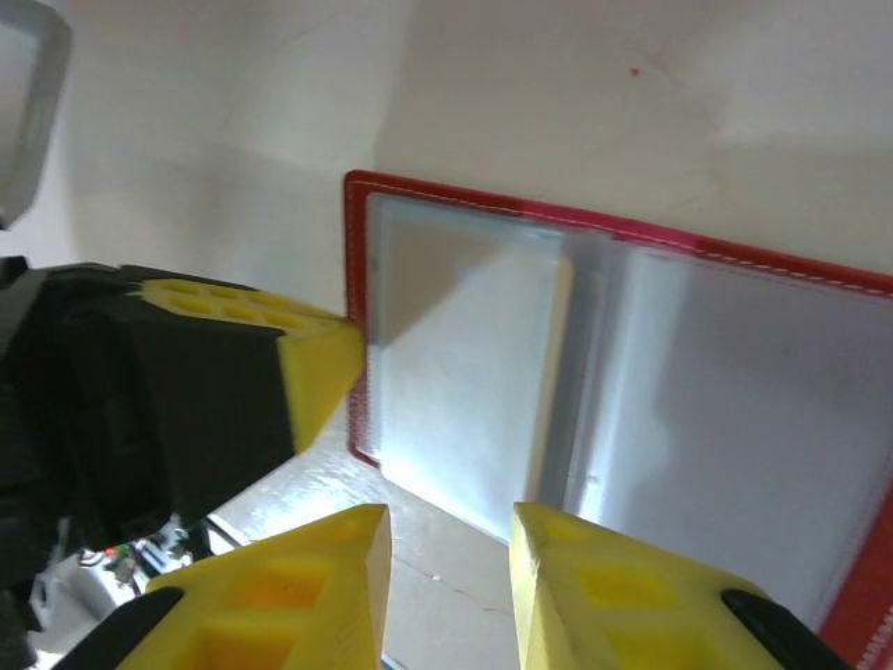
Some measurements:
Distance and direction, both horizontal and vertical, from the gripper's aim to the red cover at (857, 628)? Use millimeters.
Right by 84 millimetres, down by 33 millimetres
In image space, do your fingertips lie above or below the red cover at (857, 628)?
Above
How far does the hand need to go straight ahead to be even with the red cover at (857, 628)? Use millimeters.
~6 millimetres
